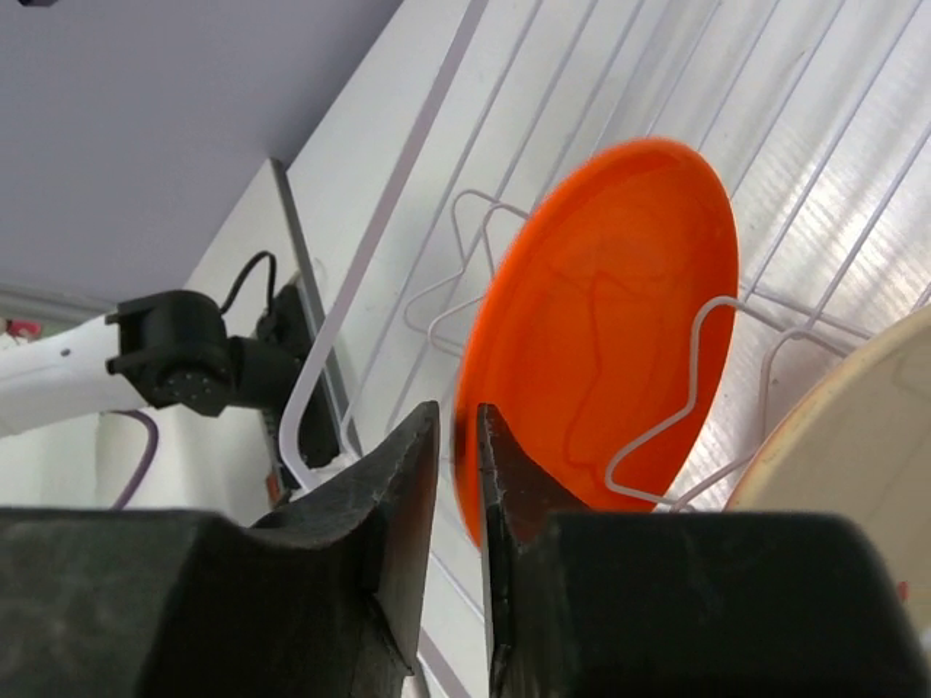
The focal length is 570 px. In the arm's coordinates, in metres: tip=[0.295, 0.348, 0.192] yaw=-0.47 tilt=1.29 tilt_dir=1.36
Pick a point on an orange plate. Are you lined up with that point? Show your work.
Orange plate: pixel (576, 349)
Going straight down, the gripper lands at: (600, 447)
Error right in the image ≈ 0.007 m (measured in the arm's xy plane; from this camera angle, the point appears left of the landing spot)
Error up in the image ≈ 0.028 m
Image right, in the arm's axes = (cos(yaw), sin(yaw)) = (cos(-0.47), sin(-0.47)) = (0.892, -0.453)
Image up, in the arm's axes = (-sin(yaw), cos(yaw)) = (0.453, 0.892)
Move = error right × image right + error up × image up = 0.007 × (0.892, -0.453) + 0.028 × (0.453, 0.892) = (0.019, 0.022) m
Goal = tip + move = (0.295, 0.348) + (0.019, 0.022) = (0.314, 0.370) m
Distance to move = √(0.019² + 0.022²) = 0.029 m
Lined up (within 0.02 m)? 0.029 ≥ 0.02, so no
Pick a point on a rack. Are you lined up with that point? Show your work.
Rack: pixel (800, 98)
Going straight down, the gripper lands at: (600, 447)
Error right in the image ≈ 0.068 m
Error up in the image ≈ 0.170 m
Image right, in the arm's axes = (cos(yaw), sin(yaw)) = (cos(-0.47), sin(-0.47)) = (0.892, -0.453)
Image up, in the arm's axes = (-sin(yaw), cos(yaw)) = (0.453, 0.892)
Move = error right × image right + error up × image up = 0.068 × (0.892, -0.453) + 0.170 × (0.453, 0.892) = (0.138, 0.121) m
Goal = tip + move = (0.295, 0.348) + (0.138, 0.121) = (0.433, 0.469) m
Distance to move = √(0.138² + 0.121²) = 0.184 m
Lined up (within 0.02 m)? 0.184 ≥ 0.02, so no
